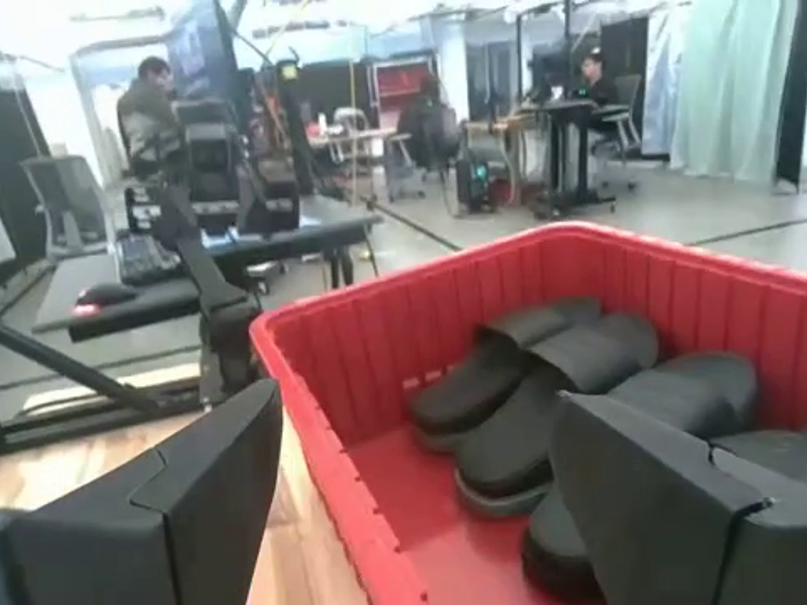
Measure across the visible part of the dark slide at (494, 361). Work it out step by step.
True size ≈ 23.9 cm
Endpoints: (417, 431), (564, 299)
Size in pixels = √((564 − 417)² + (431 − 299)²) = 198 px
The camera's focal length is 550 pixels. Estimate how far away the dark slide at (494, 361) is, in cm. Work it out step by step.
Depth = focal length × true size ÷ size in pixels = 550 × 23.9 ÷ 198 = 66.4 cm
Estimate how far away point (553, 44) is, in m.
5.374
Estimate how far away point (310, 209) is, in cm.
146.7
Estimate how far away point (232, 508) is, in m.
0.076
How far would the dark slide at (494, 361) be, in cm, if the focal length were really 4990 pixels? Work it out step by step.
Depth = focal length × true size ÷ size in pixels = 4990 × 23.9 ÷ 198 = 602.3 cm
